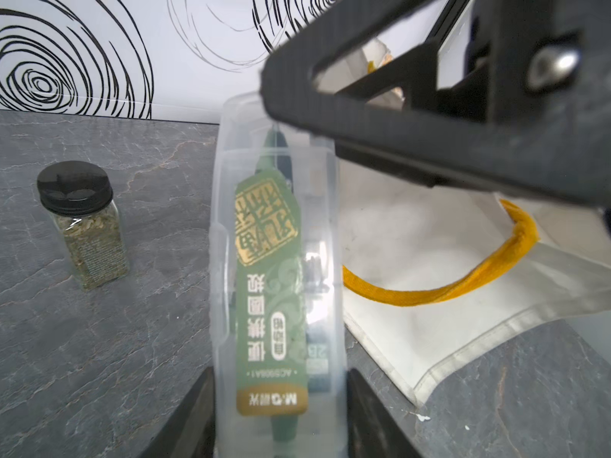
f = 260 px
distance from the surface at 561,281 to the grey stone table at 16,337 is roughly 41 cm
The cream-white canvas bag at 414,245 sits 29 cm from the camera.
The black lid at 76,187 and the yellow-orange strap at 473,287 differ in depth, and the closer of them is the black lid.
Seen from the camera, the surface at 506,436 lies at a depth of 30 cm.
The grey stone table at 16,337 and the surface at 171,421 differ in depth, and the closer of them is the surface at 171,421.
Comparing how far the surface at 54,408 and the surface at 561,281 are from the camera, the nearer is the surface at 54,408.
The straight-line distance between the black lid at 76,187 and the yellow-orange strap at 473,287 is 29 cm.
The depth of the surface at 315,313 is 8 cm.
